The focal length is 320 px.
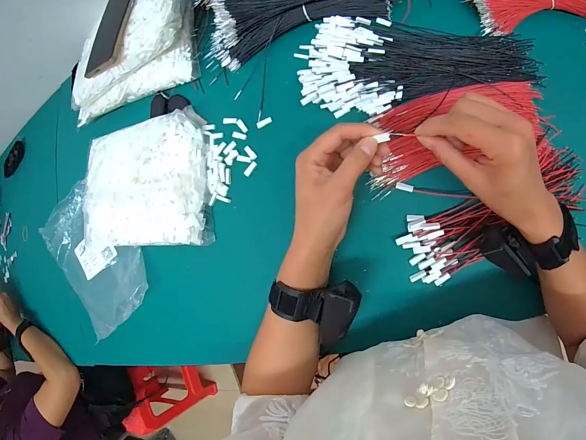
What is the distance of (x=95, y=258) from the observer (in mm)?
460

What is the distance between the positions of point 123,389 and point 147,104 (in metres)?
0.835

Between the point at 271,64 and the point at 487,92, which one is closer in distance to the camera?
the point at 487,92

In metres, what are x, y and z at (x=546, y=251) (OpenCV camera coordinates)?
(0.217, 0.021, 0.215)

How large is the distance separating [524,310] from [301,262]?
11.04 inches

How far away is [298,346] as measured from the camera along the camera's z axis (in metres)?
0.319

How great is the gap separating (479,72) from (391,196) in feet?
0.620

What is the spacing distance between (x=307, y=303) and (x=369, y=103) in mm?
230

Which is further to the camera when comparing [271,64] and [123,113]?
[123,113]

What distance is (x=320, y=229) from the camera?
28.8 centimetres

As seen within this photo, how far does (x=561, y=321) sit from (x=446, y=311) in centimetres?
13.9

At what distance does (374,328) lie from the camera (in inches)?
13.82

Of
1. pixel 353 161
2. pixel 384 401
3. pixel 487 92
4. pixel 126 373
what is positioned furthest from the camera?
pixel 126 373

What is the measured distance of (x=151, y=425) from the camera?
2.973 ft

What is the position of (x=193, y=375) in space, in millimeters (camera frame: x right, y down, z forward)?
(-433, 608, 1161)

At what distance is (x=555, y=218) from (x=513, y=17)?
0.284 m

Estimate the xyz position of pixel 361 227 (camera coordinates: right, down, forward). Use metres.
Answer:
(0.078, 0.008, 0.359)

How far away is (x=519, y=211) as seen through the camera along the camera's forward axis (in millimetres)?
211

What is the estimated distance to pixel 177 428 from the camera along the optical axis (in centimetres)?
140.7

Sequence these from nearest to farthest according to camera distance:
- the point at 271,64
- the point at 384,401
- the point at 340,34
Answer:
the point at 384,401, the point at 340,34, the point at 271,64

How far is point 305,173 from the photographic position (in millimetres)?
288

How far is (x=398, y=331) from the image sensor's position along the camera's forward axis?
0.345 metres
